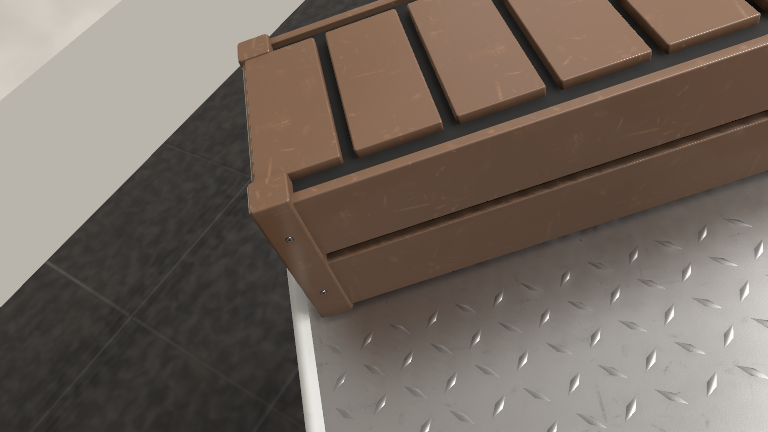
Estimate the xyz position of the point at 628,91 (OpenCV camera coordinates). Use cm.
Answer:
(15.9, -8.1, 38.8)

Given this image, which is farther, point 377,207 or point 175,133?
point 175,133

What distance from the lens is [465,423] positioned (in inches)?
16.79

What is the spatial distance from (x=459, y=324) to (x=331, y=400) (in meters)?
0.117

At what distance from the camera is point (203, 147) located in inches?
88.49

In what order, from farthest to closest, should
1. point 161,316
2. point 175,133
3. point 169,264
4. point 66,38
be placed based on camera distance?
point 66,38
point 175,133
point 169,264
point 161,316

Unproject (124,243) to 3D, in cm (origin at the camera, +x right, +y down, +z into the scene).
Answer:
(-88.7, 9.4, 203.4)

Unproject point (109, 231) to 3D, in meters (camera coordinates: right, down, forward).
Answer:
(-0.965, 0.054, 2.091)

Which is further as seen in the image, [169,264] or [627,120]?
[169,264]

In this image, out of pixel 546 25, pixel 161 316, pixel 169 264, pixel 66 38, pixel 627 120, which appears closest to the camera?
pixel 627 120

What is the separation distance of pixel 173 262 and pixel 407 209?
1654 millimetres

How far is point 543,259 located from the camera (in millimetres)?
492

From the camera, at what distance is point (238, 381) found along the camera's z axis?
1593mm

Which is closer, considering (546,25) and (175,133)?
(546,25)

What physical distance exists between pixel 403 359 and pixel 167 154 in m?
2.026

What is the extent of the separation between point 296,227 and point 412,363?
0.473 feet

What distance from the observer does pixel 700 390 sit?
1.315ft

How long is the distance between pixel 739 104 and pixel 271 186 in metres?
0.332

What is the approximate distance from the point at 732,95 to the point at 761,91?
0.073ft

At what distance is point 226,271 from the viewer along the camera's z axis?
184.1cm

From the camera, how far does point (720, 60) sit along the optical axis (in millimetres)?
384

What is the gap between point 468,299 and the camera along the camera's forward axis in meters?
0.487

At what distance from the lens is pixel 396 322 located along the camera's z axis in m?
0.491
